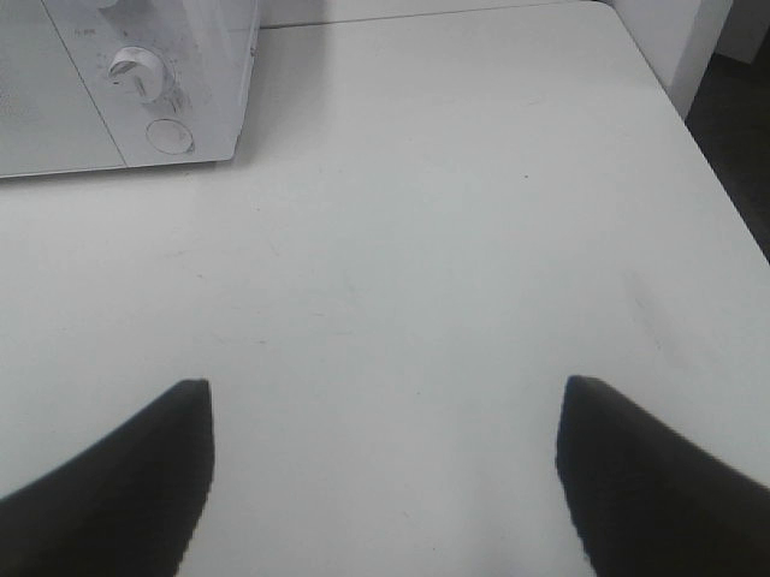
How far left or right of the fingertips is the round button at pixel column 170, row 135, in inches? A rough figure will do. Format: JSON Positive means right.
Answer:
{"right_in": -7}
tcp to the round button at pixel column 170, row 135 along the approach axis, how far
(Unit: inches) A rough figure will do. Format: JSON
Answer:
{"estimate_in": 16}
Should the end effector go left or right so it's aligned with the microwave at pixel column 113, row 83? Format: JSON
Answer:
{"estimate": "left"}
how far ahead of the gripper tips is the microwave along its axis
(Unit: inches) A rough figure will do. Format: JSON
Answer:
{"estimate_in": 14}
